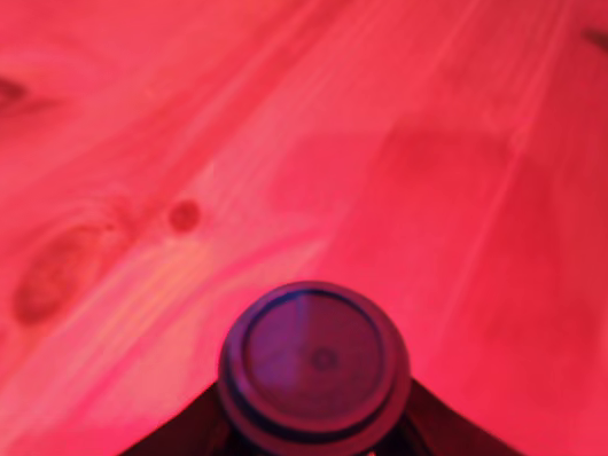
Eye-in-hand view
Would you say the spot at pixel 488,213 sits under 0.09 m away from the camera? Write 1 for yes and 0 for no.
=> 0
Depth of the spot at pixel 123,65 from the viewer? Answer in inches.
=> ~7.9 in
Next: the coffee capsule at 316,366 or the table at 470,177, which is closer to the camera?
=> the coffee capsule
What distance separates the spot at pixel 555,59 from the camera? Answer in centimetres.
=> ~24.4 cm
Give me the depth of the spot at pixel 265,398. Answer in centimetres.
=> ~8.3 cm
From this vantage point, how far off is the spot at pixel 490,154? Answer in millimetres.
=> ~202 mm
